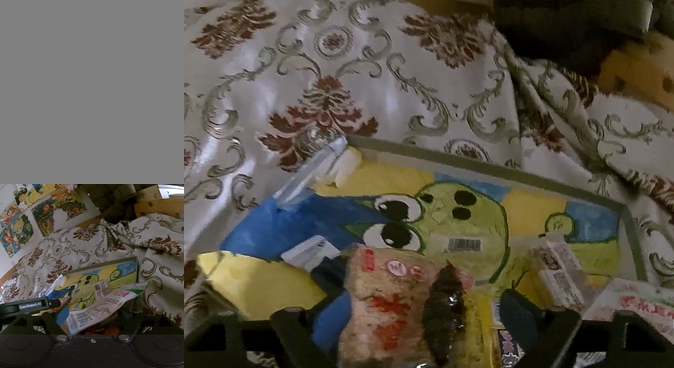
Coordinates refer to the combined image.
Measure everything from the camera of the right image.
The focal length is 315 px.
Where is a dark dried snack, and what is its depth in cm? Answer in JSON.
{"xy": [443, 313], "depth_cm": 18.8}
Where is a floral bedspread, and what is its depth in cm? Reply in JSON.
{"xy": [251, 64], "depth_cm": 38.2}
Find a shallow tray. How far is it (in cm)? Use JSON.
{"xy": [630, 221], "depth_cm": 29.1}
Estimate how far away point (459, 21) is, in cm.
72.2
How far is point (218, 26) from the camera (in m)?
0.395
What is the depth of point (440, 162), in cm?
35.8
